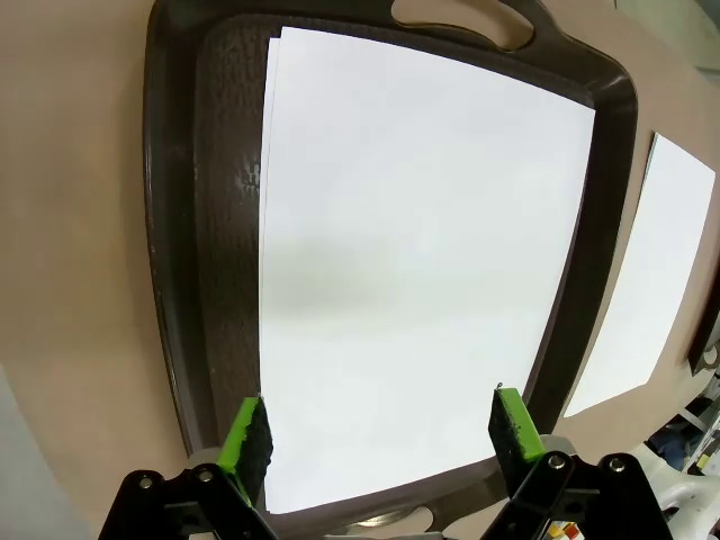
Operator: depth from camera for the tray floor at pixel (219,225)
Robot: About 6.8 inches from the camera.
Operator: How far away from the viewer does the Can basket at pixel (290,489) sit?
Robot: I don't see any Can basket in this image.
